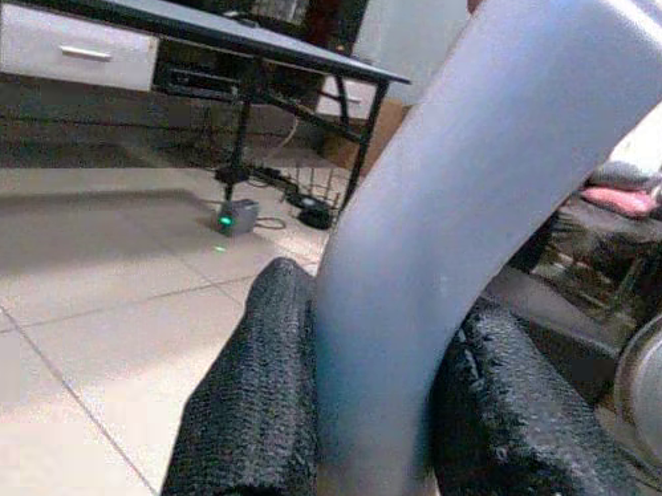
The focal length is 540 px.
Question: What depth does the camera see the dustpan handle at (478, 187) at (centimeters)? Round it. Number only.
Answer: 7

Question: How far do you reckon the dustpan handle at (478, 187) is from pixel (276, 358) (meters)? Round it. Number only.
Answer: 0.03

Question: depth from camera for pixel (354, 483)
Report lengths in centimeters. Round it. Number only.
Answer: 8

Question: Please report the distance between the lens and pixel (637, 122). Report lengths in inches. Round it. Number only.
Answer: 3

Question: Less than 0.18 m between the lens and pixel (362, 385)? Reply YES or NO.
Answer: YES

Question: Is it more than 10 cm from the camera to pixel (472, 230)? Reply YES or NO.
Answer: NO

